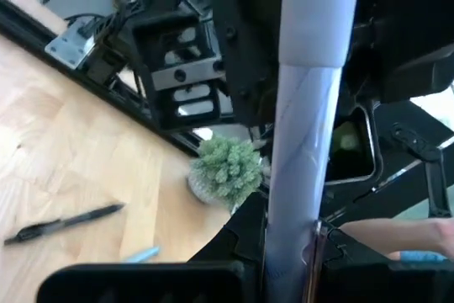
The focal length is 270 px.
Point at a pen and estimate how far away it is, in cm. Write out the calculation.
Position in the image: (40, 230)
Endpoints: (4, 241), (123, 204)
Size in the image = √((123 - 4)² + (241 - 204)²) = 125 px
Actual size ≈ 14.1 cm
Distance = focal length · actual size / size in the image = 270 · 14.1 / 125 = 30.5 cm
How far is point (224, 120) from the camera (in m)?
0.150
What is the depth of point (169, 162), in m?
0.545
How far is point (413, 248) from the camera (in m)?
0.397
